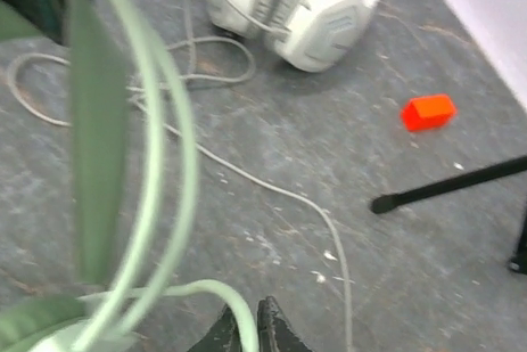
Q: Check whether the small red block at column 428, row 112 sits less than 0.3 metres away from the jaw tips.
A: nope
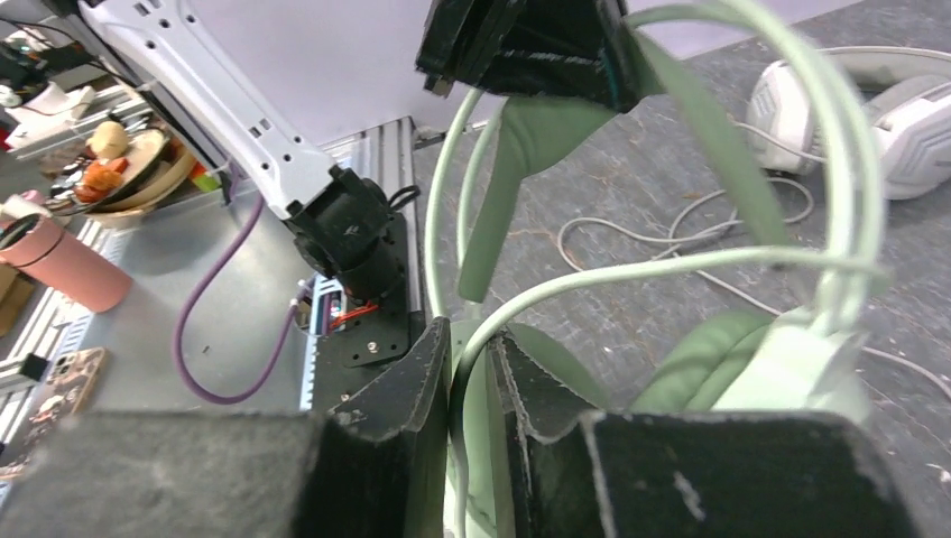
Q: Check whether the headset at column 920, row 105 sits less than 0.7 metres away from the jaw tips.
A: yep
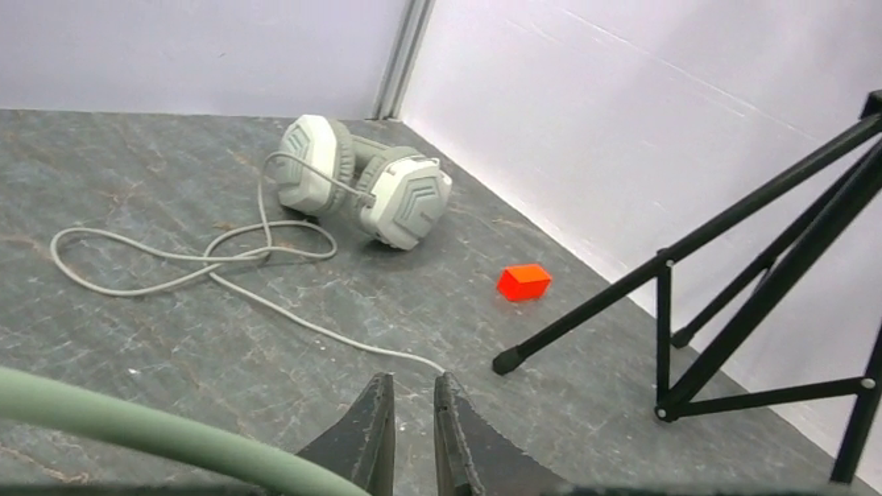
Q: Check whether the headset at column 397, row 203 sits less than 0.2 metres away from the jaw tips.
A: nope
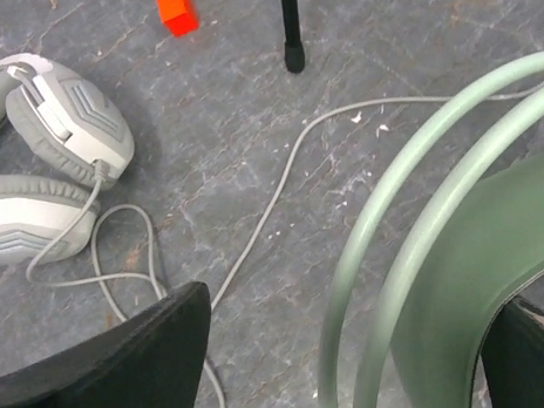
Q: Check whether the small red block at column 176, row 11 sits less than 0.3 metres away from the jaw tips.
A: nope
